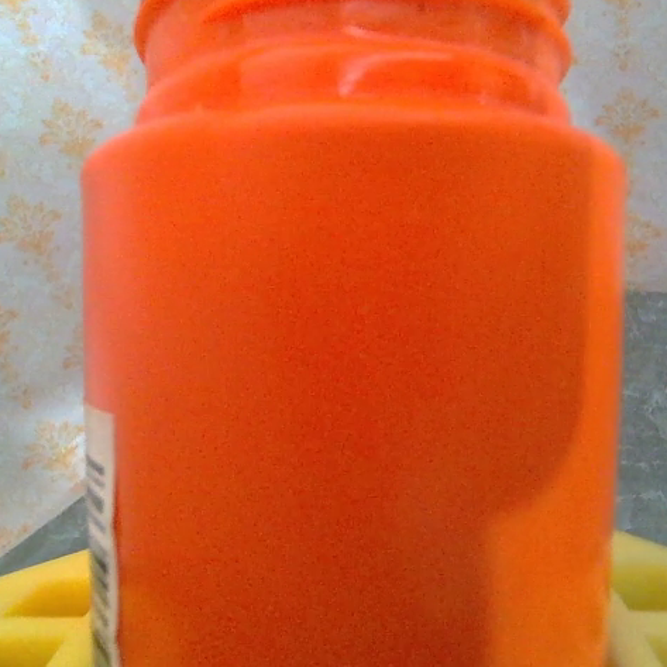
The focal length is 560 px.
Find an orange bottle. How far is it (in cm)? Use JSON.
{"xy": [351, 219], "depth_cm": 4.3}
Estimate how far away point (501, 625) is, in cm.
4.8
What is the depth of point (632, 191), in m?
0.571
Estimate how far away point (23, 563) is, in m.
0.428
